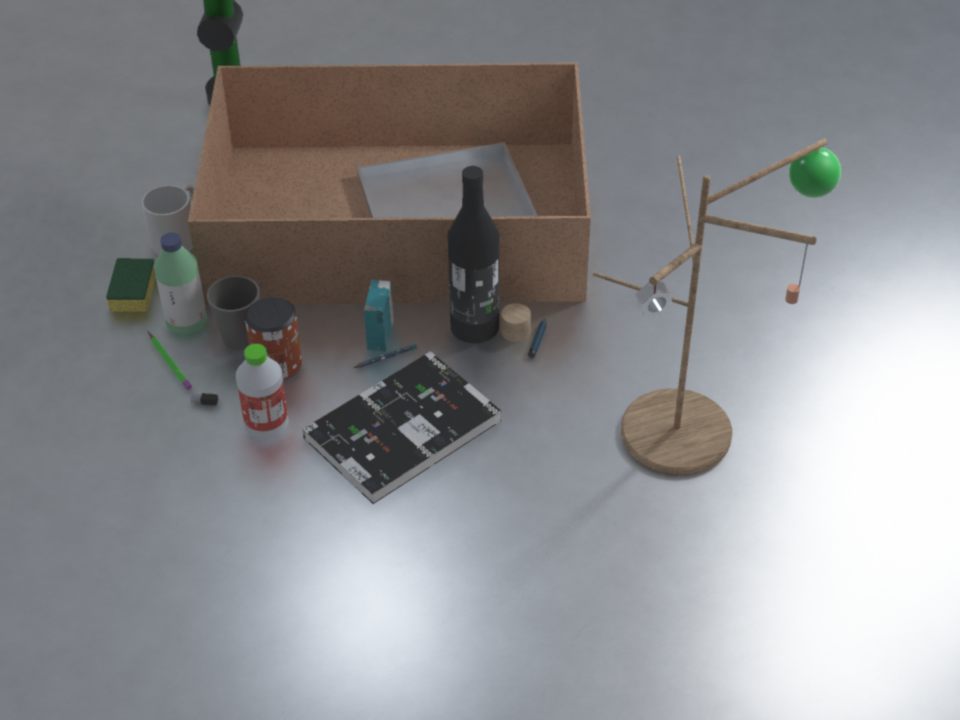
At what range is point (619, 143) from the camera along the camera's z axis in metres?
2.734

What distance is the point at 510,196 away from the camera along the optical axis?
2.625 m

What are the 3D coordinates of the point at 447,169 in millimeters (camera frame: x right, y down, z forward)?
(-56, -326, 2677)

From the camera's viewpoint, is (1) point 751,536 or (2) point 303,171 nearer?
(1) point 751,536

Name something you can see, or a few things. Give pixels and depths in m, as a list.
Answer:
- can (276, 332): 2.261 m
- bottle (474, 265): 2.275 m

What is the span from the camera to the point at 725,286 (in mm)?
2474

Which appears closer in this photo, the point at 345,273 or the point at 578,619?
the point at 578,619

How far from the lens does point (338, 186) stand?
104.43 inches

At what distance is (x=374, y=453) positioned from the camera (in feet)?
7.232

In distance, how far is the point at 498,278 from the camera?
233.0 centimetres

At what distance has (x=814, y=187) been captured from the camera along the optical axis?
6.431 feet

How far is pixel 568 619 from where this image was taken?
203.0 cm

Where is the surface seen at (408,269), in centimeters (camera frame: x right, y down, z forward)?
(-11.0, -13.9, 240.3)

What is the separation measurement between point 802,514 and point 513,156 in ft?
2.889

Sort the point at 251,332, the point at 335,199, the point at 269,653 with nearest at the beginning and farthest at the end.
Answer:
the point at 269,653, the point at 251,332, the point at 335,199

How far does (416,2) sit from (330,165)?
20.79 inches

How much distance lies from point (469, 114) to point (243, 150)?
1.311ft

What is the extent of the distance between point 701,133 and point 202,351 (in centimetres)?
97.1
